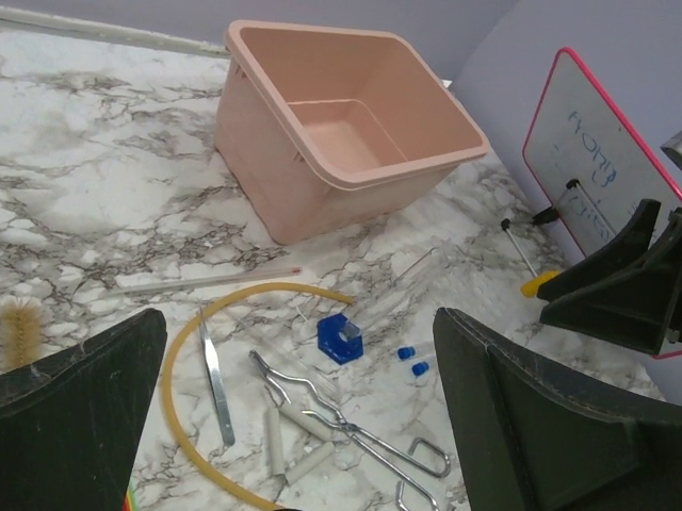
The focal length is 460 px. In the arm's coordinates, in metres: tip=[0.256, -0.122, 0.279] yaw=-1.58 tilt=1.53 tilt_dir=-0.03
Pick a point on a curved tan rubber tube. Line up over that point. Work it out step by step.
Curved tan rubber tube: pixel (192, 452)
Spot straight below the gripper: (147, 483)
Offset right in the image ≈ 0.028 m
Offset up in the image ≈ 0.024 m
Image right, in the arm's axes = (cos(yaw), sin(yaw)) = (cos(-1.58), sin(-1.58)) = (-0.009, -1.000)
Image up, in the arm's axes = (-sin(yaw), cos(yaw)) = (1.000, -0.009)
Move = offset right * image right + offset up * image up = 0.028 * (-0.009, -1.000) + 0.024 * (1.000, -0.009) = (0.024, -0.028) m
New position = tip + move = (0.256, -0.122) + (0.024, -0.028) = (0.280, -0.150) m
Length of the move = sqrt(0.024^2 + (-0.028)^2) = 0.037 m
Lined up already (within 0.02 m)? 0.037 >= 0.02, so no
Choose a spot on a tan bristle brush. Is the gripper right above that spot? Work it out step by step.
Tan bristle brush: pixel (19, 311)
Spot straight below the gripper: (147, 483)
Offset right in the image ≈ -0.119 m
Offset up in the image ≈ 0.102 m
Image right, in the arm's axes = (cos(yaw), sin(yaw)) = (cos(-1.58), sin(-1.58)) = (-0.009, -1.000)
Image up, in the arm's axes = (-sin(yaw), cos(yaw)) = (1.000, -0.009)
Move = offset right * image right + offset up * image up = -0.119 * (-0.009, -1.000) + 0.102 * (1.000, -0.009) = (0.103, 0.118) m
New position = tip + move = (0.256, -0.122) + (0.103, 0.118) = (0.359, -0.004) m
Length of the move = sqrt(0.103^2 + 0.118^2) = 0.157 m
Lined up (within 0.02 m)? 0.157 >= 0.02, so no
